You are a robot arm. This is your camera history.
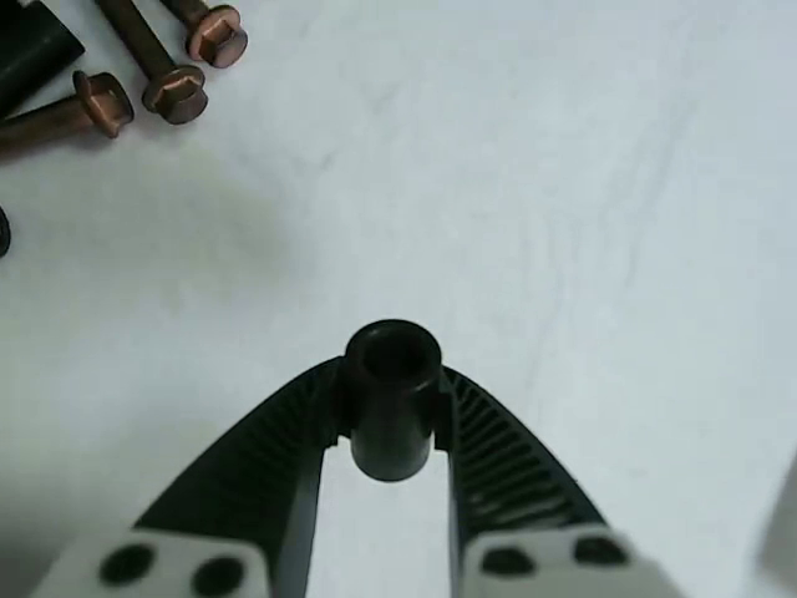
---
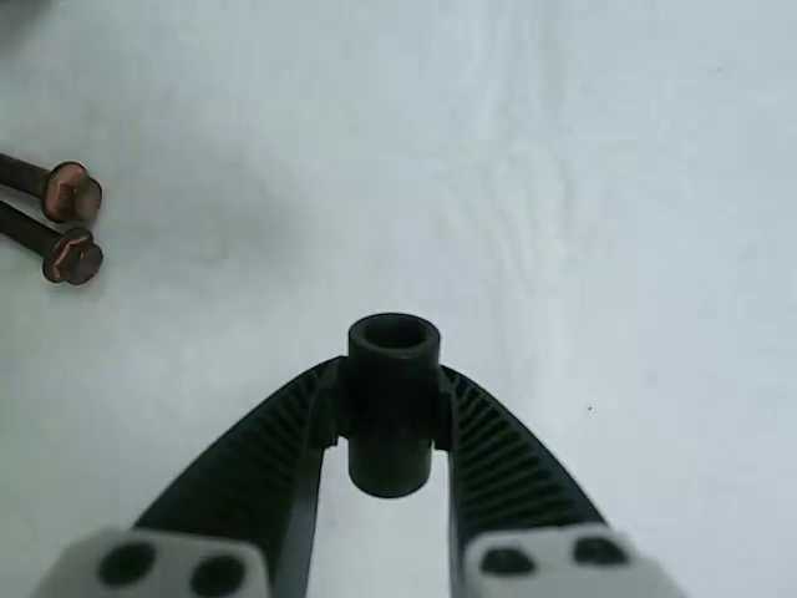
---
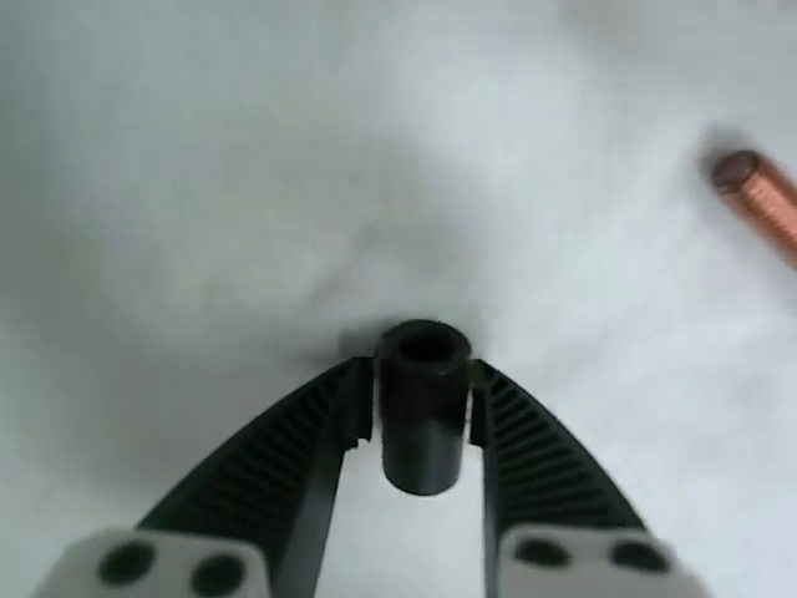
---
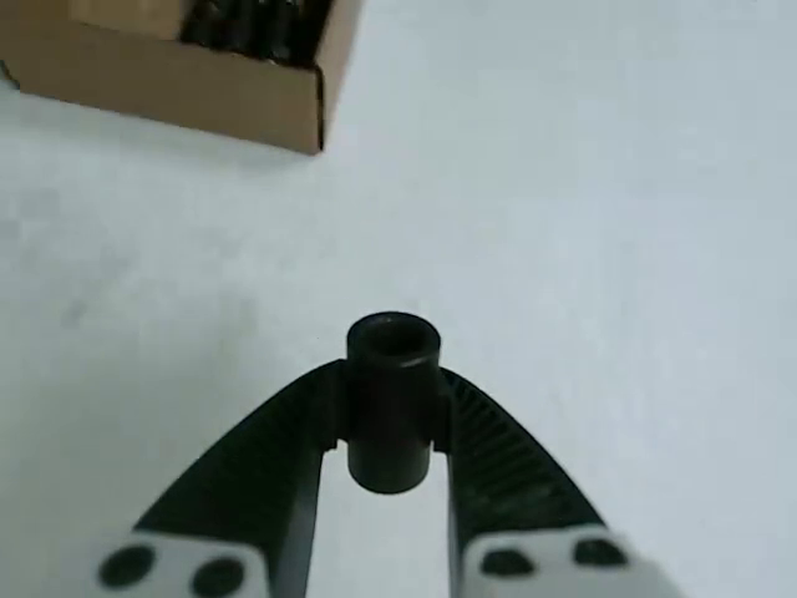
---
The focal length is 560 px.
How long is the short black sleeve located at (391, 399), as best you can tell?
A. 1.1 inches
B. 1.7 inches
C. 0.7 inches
B

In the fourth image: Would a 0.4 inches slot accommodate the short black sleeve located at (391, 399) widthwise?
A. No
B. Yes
A

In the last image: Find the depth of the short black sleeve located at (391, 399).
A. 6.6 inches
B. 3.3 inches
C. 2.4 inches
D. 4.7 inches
D

